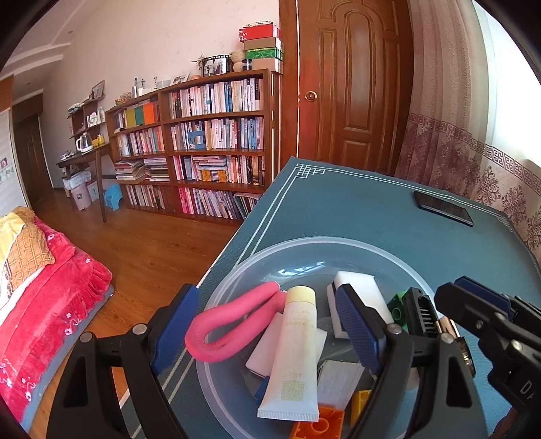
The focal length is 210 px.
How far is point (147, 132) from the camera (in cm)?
137.5
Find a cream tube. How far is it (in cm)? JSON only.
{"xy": [290, 398], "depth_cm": 9.4}
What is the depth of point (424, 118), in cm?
61.2
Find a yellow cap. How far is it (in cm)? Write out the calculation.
Pixel: (297, 293)
Endpoints: (286, 295), (315, 295)
Apparent span = 315 - 286 = 29 px
Physical span ≈ 2.2 cm
Distance from the camera = focal length × physical span / apparent span = 210 × 2.2 / 29 = 15.9 cm
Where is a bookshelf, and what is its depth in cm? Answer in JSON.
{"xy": [168, 189], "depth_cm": 159.3}
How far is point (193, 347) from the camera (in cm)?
11.1
